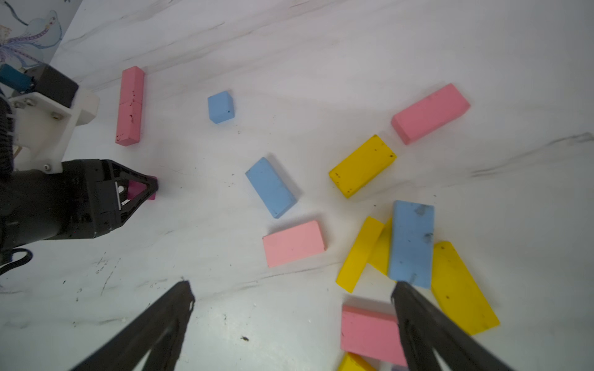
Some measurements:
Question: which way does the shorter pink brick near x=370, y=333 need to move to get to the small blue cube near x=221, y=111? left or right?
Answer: Left.

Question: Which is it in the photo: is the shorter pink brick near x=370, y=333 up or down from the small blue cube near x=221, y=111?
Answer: Down.

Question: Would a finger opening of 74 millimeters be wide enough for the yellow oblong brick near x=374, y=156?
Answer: Yes.

